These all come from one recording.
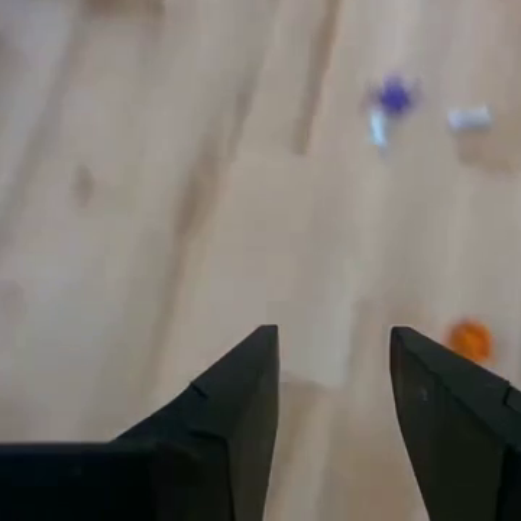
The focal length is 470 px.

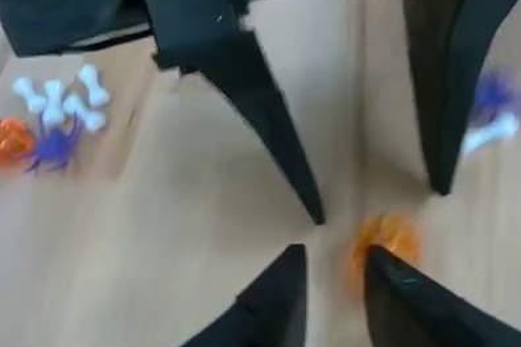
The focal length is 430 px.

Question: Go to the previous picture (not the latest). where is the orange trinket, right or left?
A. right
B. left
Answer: A

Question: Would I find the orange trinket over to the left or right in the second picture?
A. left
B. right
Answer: A

